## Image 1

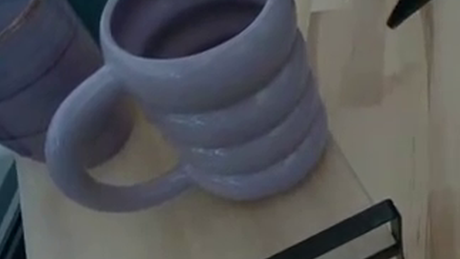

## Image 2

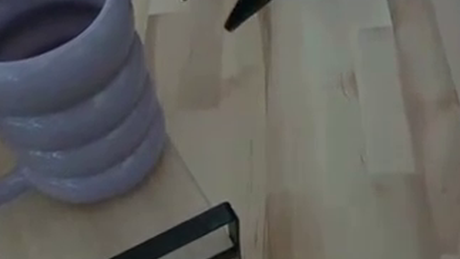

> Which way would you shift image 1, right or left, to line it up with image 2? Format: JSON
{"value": "left"}
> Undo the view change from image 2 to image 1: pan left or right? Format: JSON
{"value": "right"}
